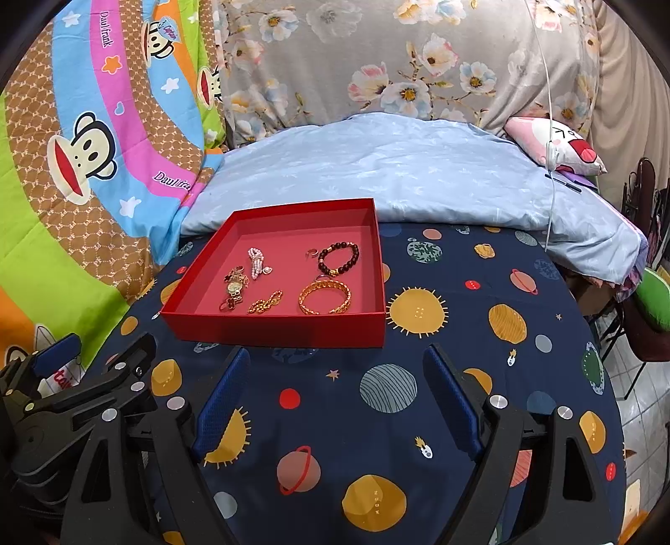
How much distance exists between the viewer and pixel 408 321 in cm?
26.2

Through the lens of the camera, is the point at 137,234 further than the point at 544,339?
Yes

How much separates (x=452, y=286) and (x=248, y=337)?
0.238m

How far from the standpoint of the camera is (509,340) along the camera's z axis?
22.4cm

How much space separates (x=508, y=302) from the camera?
0.263 metres

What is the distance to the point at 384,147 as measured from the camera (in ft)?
2.307

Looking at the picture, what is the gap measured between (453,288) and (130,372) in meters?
0.315

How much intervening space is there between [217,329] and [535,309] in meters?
0.367

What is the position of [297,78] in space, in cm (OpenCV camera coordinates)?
(-16.6, -85.6, 83.4)

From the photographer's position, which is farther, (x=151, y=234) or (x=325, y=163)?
(x=325, y=163)

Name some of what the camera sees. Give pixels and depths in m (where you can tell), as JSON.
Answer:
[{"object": "gold watch", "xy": [233, 288], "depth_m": 0.309}, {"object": "dark bead bracelet", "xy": [338, 259]}, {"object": "white cable", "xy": [550, 155]}, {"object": "pearl bracelet", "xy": [256, 261]}, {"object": "gold chain", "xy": [265, 303]}, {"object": "gold bangle", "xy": [323, 297]}]

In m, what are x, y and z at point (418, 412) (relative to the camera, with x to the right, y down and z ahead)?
(0.068, 0.107, 0.188)

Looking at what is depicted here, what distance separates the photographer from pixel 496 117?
0.795 metres

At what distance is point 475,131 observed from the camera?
0.867 m

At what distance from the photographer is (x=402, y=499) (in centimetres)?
13.5

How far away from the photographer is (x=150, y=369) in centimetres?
23.4

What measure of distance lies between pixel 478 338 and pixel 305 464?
0.200 metres

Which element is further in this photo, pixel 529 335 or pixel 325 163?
pixel 325 163
